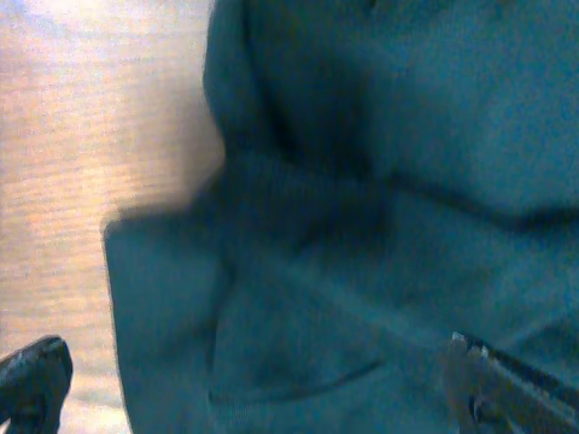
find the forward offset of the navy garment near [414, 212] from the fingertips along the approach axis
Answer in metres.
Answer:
The navy garment: 0.111 metres.
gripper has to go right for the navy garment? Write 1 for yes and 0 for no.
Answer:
1
